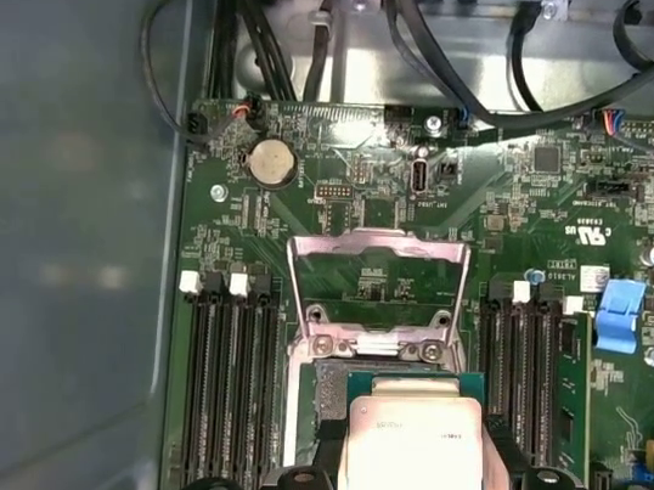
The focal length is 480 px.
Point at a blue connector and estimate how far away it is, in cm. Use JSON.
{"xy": [616, 315], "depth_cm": 20.7}
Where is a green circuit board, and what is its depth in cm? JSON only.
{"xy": [568, 206], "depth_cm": 21.5}
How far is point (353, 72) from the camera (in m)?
0.236
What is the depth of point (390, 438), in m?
0.148
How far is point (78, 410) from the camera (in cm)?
15.2
